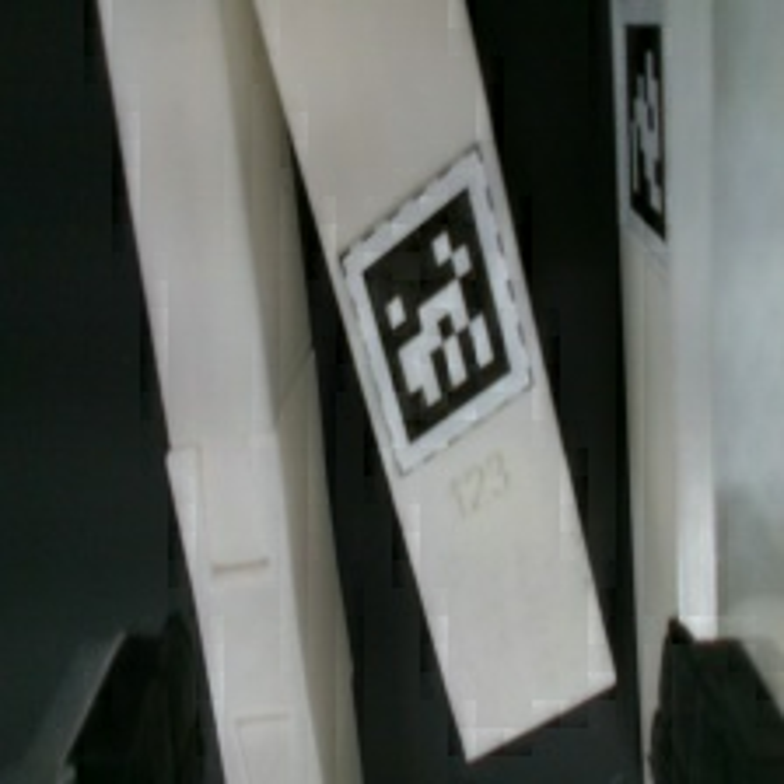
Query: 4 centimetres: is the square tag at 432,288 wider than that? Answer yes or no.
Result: no
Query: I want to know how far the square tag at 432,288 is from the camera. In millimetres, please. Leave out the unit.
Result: 95
